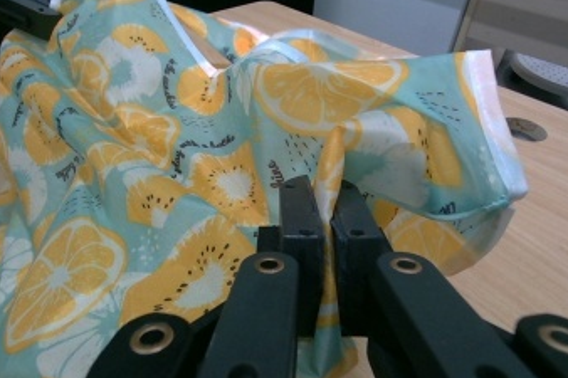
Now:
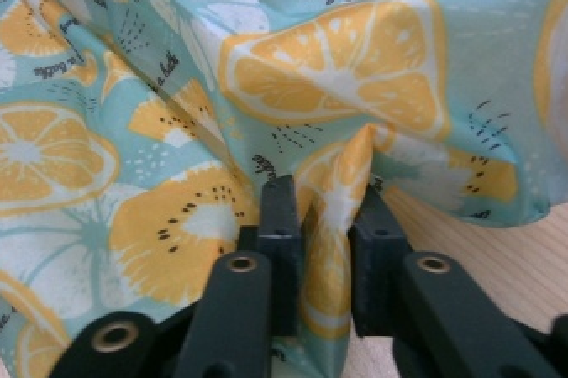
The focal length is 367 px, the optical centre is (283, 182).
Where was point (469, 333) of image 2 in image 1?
on the gripper
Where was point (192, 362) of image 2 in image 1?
on the gripper
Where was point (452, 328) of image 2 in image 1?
on the gripper
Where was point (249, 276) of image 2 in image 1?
on the gripper
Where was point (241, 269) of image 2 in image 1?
on the gripper
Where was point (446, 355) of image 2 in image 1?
on the gripper
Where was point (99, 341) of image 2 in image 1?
on the gripper
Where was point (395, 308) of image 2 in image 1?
on the gripper
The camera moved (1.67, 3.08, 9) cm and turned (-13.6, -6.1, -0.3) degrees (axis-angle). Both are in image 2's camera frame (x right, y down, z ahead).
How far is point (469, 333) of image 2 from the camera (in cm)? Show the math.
Match in image 1: it moves with the camera, so can't triangulate
Depth by eye ≈ 5.2 cm
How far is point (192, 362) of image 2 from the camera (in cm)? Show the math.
Match in image 1: it moves with the camera, so can't triangulate
Depth by eye ≈ 4.8 cm
